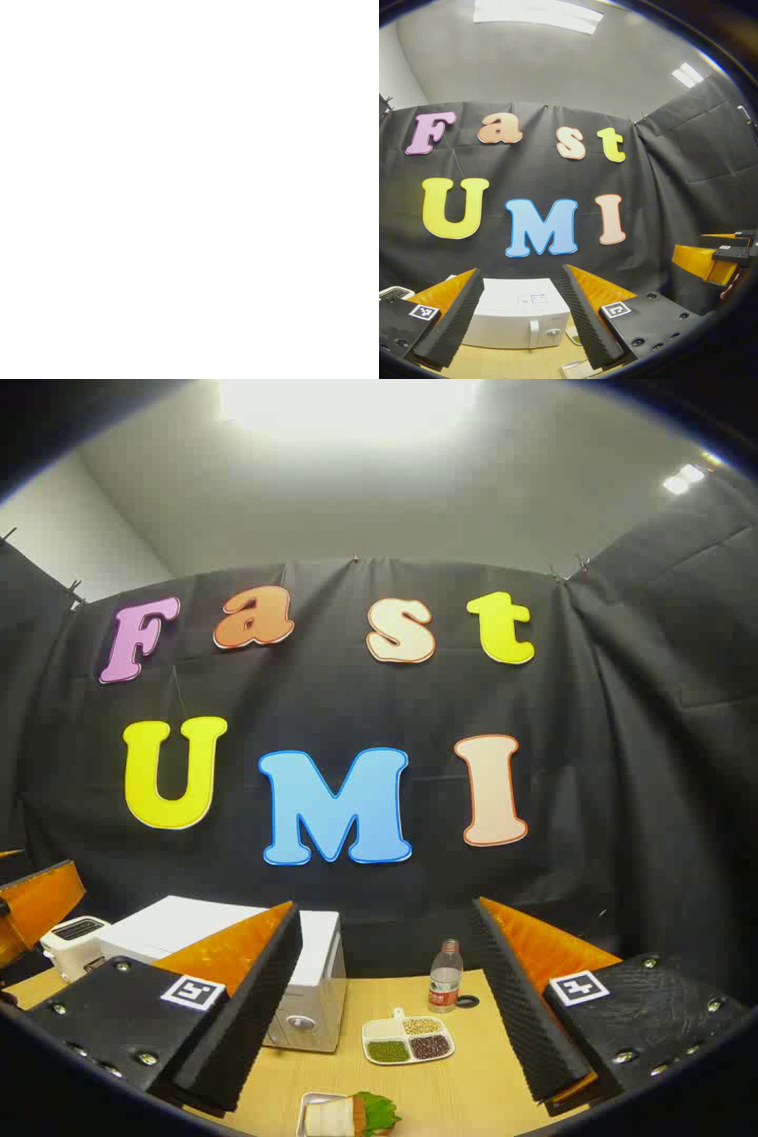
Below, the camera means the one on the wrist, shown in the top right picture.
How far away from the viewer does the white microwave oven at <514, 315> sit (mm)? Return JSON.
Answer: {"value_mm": 321}
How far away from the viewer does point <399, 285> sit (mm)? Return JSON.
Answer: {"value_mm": 368}
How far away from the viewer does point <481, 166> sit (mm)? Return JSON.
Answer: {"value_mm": 758}
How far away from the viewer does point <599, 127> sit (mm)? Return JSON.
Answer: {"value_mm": 1128}
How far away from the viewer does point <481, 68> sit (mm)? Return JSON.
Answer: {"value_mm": 1293}
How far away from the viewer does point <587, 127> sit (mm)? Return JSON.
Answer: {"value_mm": 1087}
